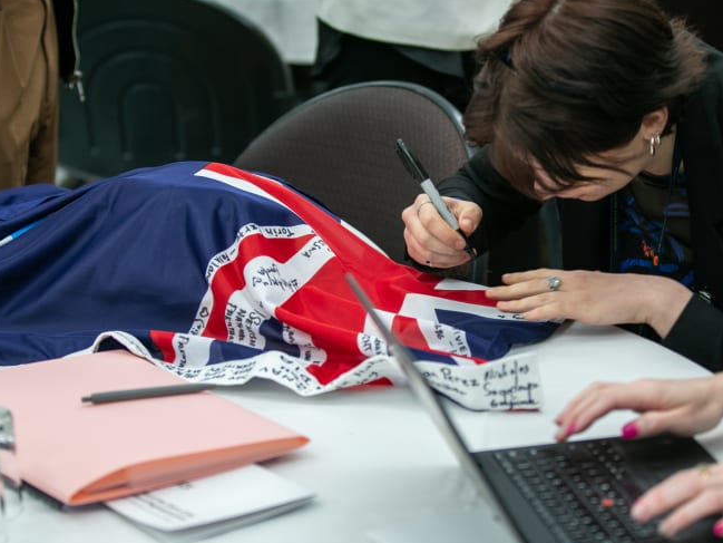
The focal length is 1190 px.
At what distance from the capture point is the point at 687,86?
5.06 ft

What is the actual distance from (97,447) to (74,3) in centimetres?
153

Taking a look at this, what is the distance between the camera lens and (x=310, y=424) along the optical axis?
131 cm

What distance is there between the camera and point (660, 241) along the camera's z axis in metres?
1.76

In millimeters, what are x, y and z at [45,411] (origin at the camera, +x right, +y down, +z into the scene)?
(-333, 148, 1242)

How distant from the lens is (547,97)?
4.80ft

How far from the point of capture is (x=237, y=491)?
3.71 ft

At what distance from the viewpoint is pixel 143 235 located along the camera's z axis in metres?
1.63

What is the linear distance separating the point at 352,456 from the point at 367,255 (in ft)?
1.65

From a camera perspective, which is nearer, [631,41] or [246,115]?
[631,41]

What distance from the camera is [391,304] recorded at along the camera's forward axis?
1.59 m

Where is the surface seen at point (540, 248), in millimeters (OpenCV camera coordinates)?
(493, -64, 3307)

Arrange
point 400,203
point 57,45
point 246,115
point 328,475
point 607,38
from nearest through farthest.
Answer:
point 328,475, point 607,38, point 400,203, point 57,45, point 246,115

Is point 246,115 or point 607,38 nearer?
point 607,38

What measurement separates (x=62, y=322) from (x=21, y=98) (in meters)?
0.93

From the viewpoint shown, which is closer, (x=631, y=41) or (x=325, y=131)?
(x=631, y=41)

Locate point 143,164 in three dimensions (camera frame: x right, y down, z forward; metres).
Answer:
(-0.60, -0.29, 3.25)

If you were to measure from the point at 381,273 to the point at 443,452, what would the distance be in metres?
0.47

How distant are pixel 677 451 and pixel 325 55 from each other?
167cm

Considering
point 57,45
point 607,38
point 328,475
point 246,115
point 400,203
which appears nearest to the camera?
point 328,475

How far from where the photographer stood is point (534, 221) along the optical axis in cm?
292

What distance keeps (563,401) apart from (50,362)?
1.95ft

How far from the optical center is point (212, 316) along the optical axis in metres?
1.55
